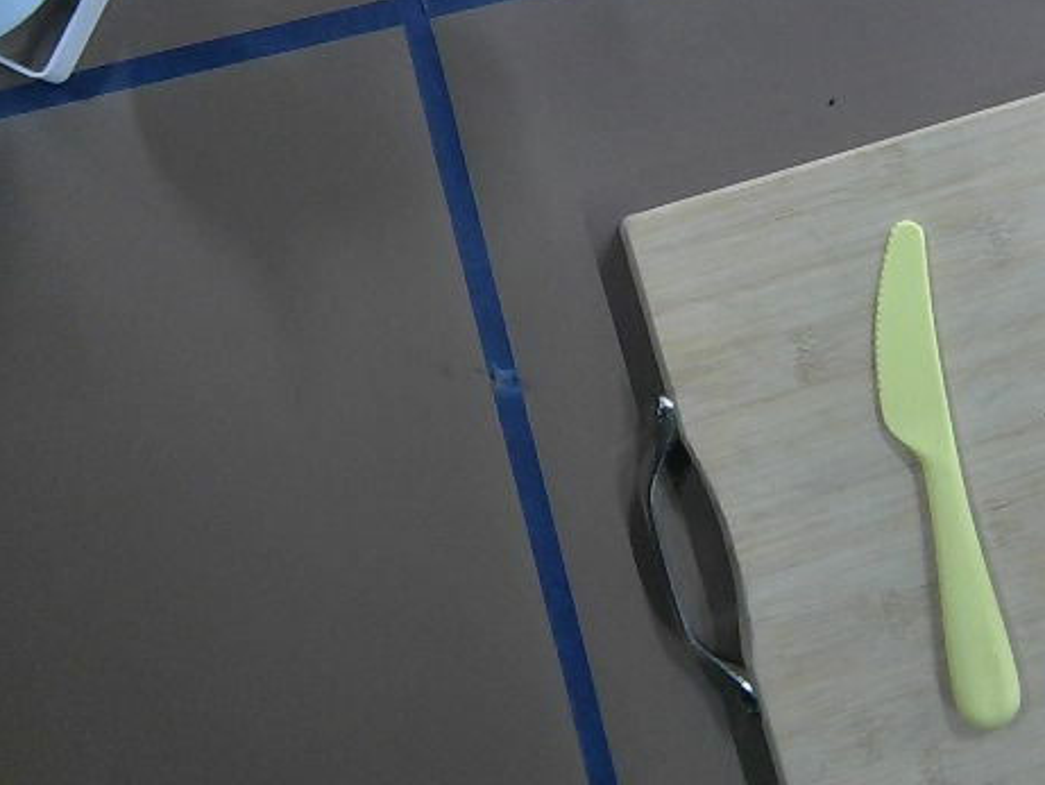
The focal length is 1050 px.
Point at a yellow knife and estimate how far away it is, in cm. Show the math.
Location: (907, 348)
Edge pixels: (886, 248), (988, 727)
Span in the image = √((988 − 886)² + (727 − 248)²) = 490 px
Real span ≈ 17.0 cm
Distance from the camera = focal length × real span ÷ span in the image = 1050 × 17.0 ÷ 490 = 36.4 cm
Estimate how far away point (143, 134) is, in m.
0.363
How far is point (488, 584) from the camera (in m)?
0.368
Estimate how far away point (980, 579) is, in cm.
36.5
